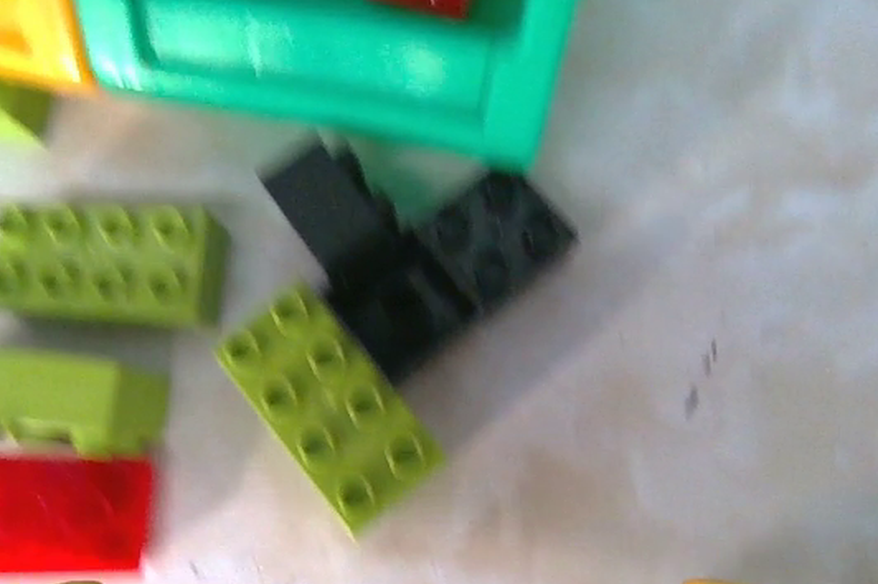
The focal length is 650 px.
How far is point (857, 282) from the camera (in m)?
0.178
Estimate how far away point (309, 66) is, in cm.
16.2
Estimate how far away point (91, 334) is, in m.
0.199
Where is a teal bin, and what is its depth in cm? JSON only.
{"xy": [281, 40], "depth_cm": 15.9}
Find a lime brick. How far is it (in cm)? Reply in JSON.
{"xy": [307, 378], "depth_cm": 16.9}
